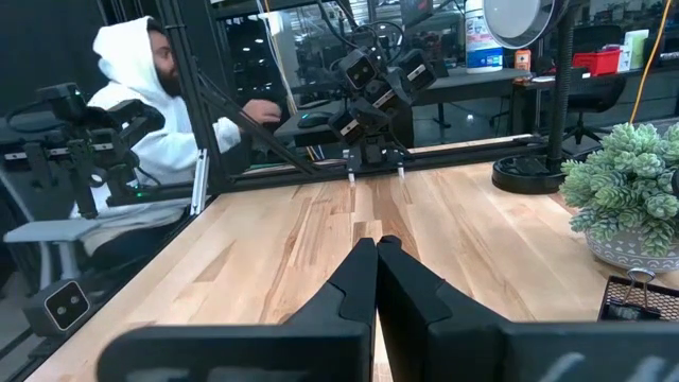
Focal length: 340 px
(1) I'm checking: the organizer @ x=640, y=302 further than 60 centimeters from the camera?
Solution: no
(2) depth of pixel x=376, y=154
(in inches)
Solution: I'd say 28.9 inches.
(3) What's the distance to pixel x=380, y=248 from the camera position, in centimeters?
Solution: 9.5 centimeters, roughly.
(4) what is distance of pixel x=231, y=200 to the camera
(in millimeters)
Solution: About 731 millimeters from the camera.
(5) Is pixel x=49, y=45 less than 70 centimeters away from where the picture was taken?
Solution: no
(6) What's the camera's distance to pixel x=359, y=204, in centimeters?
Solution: That's 61.5 centimeters.
